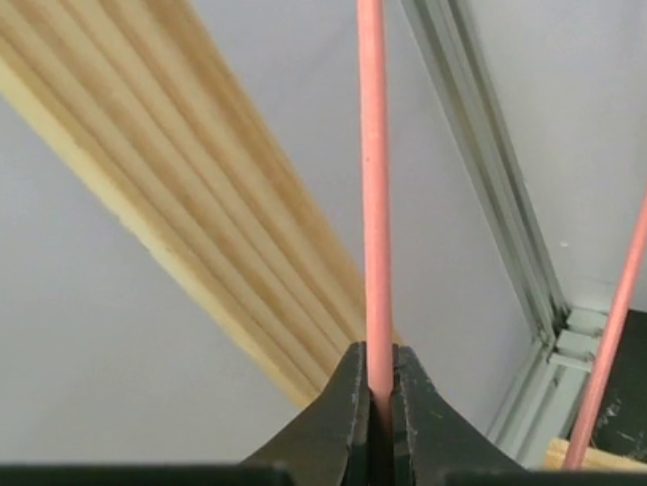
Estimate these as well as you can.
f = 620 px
[request] What is the distance between the camera and the surface at (252, 169)?
A: 60.7 cm B: 18.2 cm C: 33.2 cm
[reply] B
[request] In three-dimensional space, how far apart are the surface at (252, 169) and the surface at (258, 247)?
[reply] 2.3 cm
[request] distance from camera to the surface at (21, 383)?
A: 78.1 cm B: 46.2 cm C: 27.4 cm D: 131.9 cm
[reply] C
[request] Of the surface at (410, 180) and the surface at (10, 219), which sits deeper in the scene?
A: the surface at (410, 180) B: the surface at (10, 219)
[reply] A
[request] From the surface at (603, 220), how far is the surface at (410, 180)?
A: 6.7 cm B: 30.8 cm C: 18.5 cm D: 11.2 cm
[reply] C
[request] Distance from camera to the surface at (454, 117): does it exceed 33 cm?
A: No B: Yes
[reply] B
